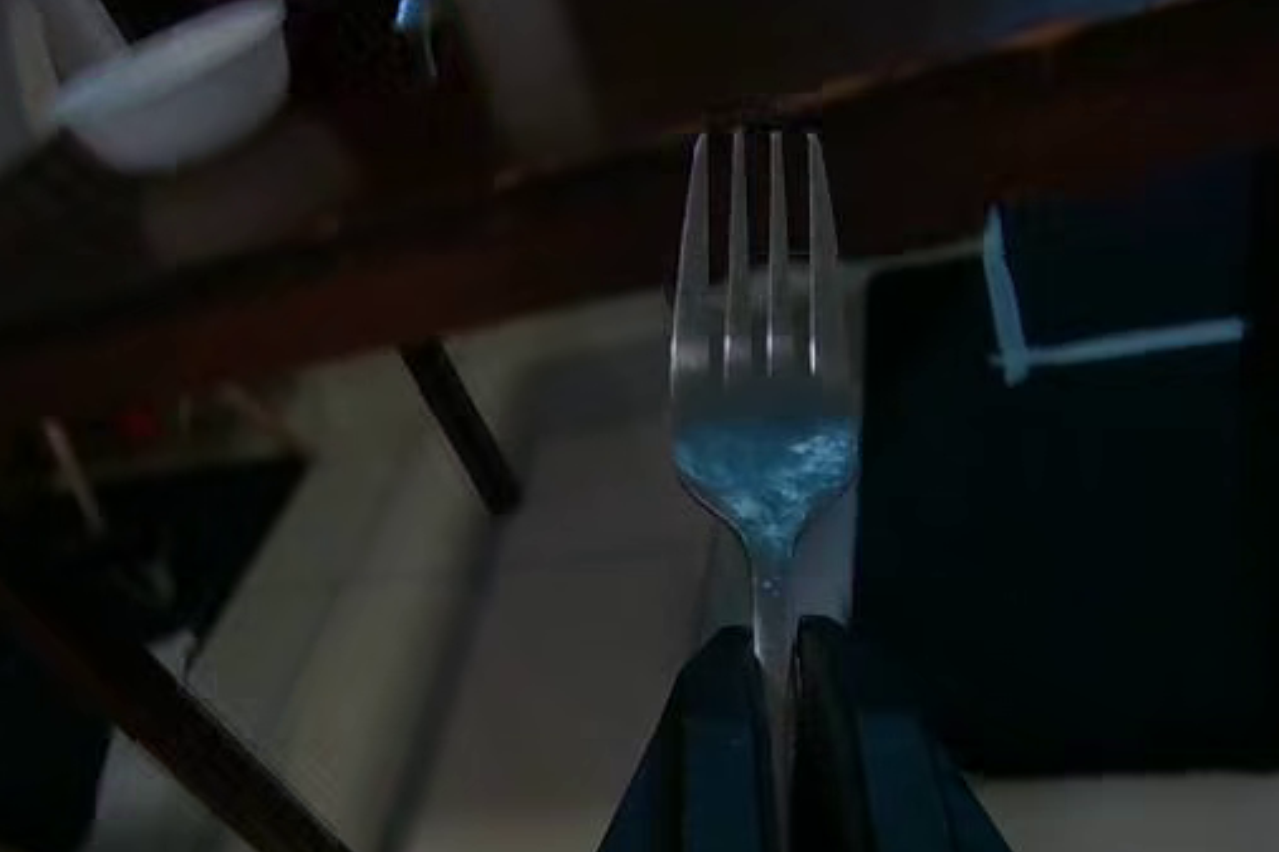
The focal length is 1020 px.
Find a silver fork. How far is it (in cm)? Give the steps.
Location: (765, 384)
Edges: (679, 470), (853, 470)
Size in pixels = 853 − 679 = 174 px
Real size ≈ 2.1 cm
Distance = focal length × real size ÷ size in pixels = 1020 × 2.1 ÷ 174 = 12.3 cm
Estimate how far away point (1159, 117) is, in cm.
36.2
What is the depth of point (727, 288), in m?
0.137
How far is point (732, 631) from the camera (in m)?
0.098
